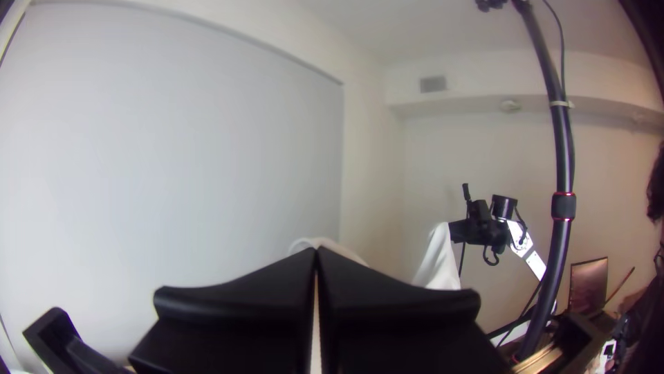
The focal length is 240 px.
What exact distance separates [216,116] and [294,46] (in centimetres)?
64.6

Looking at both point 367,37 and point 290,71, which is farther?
point 367,37

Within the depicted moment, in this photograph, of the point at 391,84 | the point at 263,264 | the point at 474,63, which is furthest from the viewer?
the point at 391,84

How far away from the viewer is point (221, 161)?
0.882 meters

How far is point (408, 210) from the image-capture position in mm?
2039

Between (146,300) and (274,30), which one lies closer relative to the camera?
(146,300)

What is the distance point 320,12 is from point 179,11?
942 mm

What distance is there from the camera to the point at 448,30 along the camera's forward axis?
1.207 m

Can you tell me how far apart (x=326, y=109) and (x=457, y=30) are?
1.158m

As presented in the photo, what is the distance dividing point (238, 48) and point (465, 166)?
185.8cm

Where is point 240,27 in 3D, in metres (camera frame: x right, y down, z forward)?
(-0.355, -0.777, 0.895)

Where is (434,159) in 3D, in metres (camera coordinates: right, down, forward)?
(1.047, -0.283, 1.913)

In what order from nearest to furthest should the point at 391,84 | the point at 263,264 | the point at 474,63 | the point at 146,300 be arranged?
the point at 146,300, the point at 263,264, the point at 474,63, the point at 391,84

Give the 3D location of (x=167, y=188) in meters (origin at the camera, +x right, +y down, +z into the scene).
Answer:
(-0.521, -0.013, 0.724)

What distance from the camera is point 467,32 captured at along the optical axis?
115.3 centimetres

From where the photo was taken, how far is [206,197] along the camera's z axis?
0.835 meters

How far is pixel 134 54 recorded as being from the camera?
57.6 cm

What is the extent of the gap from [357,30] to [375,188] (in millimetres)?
1187

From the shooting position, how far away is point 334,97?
1.381m

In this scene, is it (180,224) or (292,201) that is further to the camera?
(292,201)

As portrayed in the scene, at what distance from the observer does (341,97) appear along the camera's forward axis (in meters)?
1.437

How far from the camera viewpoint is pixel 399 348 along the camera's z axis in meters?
0.036

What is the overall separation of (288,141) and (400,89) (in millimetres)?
1287
